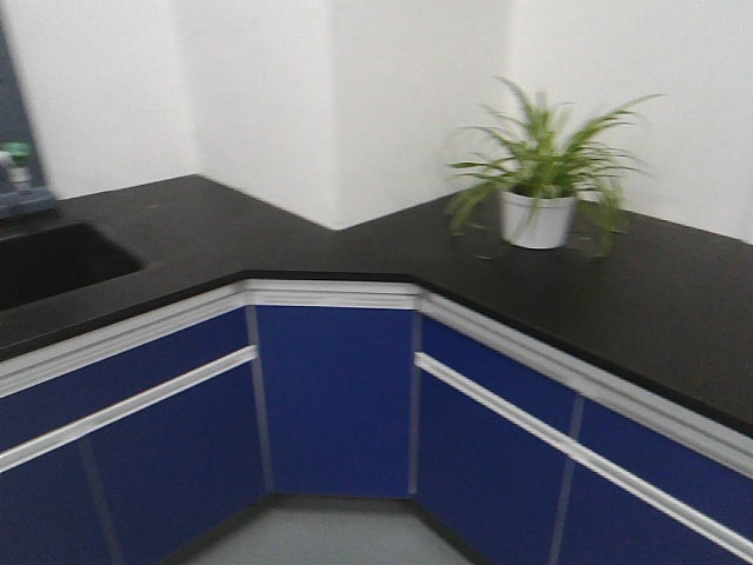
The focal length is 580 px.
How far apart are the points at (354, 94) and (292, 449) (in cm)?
89.6
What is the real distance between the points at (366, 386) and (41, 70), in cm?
118.6
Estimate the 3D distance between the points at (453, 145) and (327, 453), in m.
0.952
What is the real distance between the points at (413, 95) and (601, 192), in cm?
58.5
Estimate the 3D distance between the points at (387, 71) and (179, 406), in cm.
95.1
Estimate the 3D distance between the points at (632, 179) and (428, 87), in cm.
60.1
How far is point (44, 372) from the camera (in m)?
1.068
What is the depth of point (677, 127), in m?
1.421
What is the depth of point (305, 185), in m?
1.415
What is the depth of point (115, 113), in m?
1.715
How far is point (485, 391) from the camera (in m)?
1.175
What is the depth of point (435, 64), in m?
1.575
